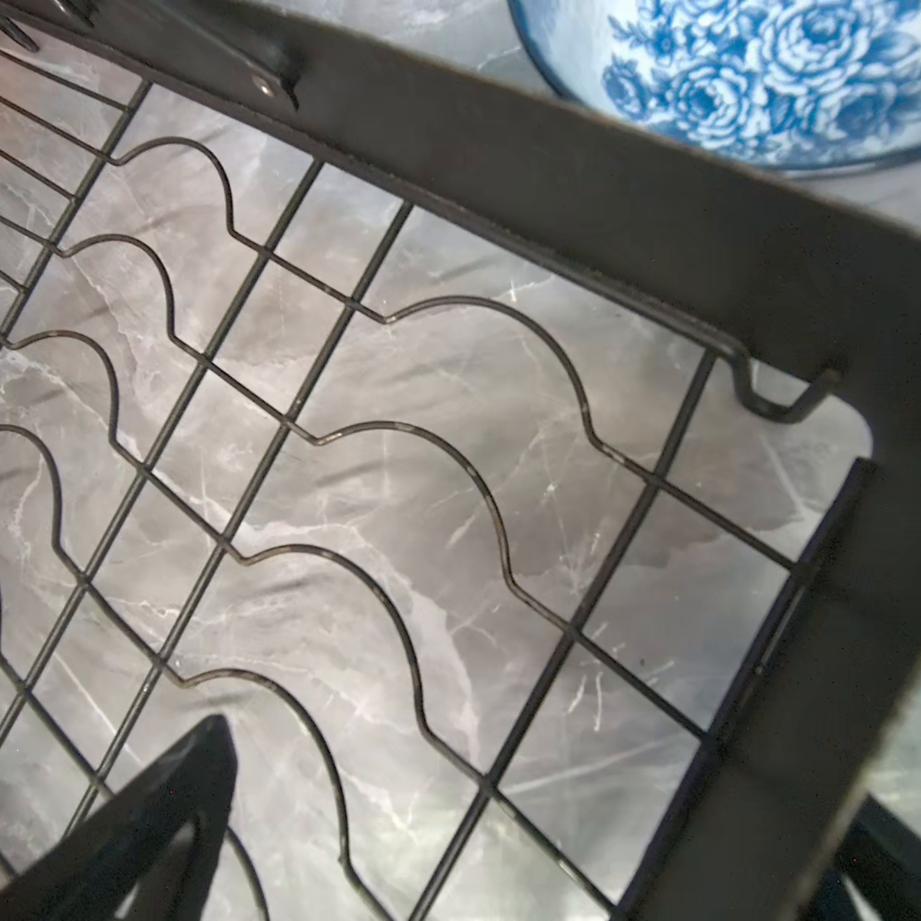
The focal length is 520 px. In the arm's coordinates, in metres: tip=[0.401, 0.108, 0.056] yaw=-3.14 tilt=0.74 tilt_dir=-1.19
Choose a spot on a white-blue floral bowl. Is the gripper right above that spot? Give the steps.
White-blue floral bowl: pixel (790, 84)
Spot straight below the gripper: (535, 687)
Gap right in the picture ≈ 0.073 m
Gap up in the picture ≈ 0.147 m
Picture right, in the arm's axes = (cos(yaw), sin(yaw)) = (cos(-3.14), sin(-3.14)) = (-1.000, -0.002)
Picture up, in the arm's axes = (-sin(yaw), cos(yaw)) = (0.002, -1.000)
Move = gap right × picture right + gap up × picture up = 0.073 × (-1.000, -0.002) + 0.147 × (0.002, -1.000) = (-0.073, -0.147) m
New position = tip + move = (0.401, 0.108) + (-0.073, -0.147) = (0.328, -0.039) m
Length of the move = √((-0.073)² + (-0.147)²) = 0.164 m
Lined up (within 0.02 m)? 0.164 ≥ 0.02, so no
